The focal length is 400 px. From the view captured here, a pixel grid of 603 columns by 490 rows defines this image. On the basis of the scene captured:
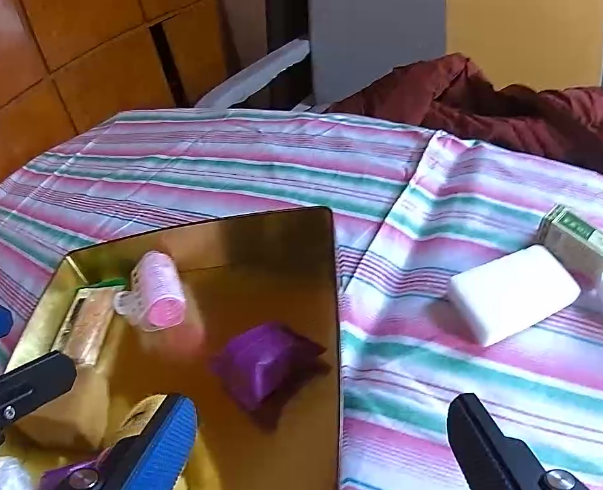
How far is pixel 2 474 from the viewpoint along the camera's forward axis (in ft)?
0.595

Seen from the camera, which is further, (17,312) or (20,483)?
(17,312)

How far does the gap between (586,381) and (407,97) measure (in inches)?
19.00

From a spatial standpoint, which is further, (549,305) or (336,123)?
(336,123)

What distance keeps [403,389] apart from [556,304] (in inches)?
5.24

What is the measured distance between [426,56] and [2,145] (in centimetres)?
107.1

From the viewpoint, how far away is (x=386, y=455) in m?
0.209

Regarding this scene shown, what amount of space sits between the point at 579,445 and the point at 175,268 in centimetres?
34.7

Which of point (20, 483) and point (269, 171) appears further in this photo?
point (269, 171)

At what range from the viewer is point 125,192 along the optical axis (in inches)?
21.06

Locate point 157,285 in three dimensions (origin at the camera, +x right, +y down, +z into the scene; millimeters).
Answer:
(-120, 32, 317)

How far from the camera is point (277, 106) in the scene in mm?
1117

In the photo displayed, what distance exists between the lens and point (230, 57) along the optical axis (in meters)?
1.430

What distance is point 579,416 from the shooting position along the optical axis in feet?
0.645

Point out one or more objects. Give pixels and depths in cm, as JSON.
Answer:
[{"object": "striped worktop", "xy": [412, 440], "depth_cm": 21.3}, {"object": "purple packet", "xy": [263, 360], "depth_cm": 24.5}, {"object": "white soap bar", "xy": [512, 292], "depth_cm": 25.6}, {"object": "green box", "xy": [576, 233], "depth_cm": 27.4}, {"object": "gold tray", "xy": [322, 418], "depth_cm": 24.0}, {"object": "pink roller", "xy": [160, 292], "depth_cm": 31.1}]

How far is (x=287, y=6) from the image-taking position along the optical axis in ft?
3.423

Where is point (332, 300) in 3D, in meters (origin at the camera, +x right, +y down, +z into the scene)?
(0.024, 0.044, 0.311)

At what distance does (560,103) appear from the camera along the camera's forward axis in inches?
18.10
